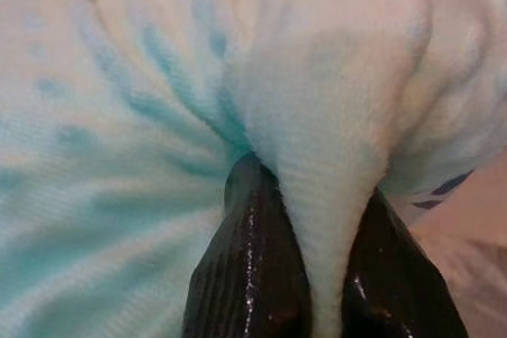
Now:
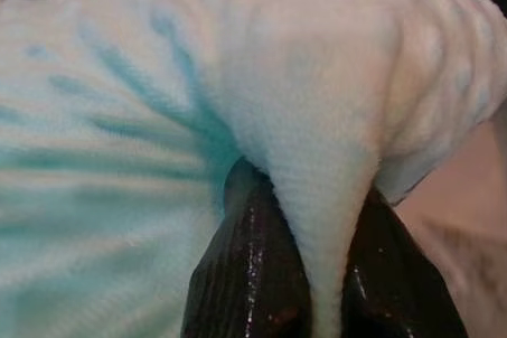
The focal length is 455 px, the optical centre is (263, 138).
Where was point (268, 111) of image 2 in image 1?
moved
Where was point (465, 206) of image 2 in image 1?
out of view
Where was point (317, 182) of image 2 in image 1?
moved
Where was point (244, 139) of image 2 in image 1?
moved
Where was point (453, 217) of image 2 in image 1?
[504, 235]
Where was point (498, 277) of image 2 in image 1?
out of view
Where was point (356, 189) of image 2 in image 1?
moved
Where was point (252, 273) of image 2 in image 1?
on the gripper
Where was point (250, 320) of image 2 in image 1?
on the gripper
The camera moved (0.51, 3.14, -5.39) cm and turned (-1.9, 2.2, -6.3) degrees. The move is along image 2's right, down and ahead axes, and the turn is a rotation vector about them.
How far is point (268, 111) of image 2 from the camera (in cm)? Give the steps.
Same point in image 1: it moved, so can't triangulate
Depth ≈ 7.6 cm
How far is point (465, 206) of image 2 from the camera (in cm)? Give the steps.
Same point in image 1: out of view, so can't triangulate
Depth ≈ 82.6 cm
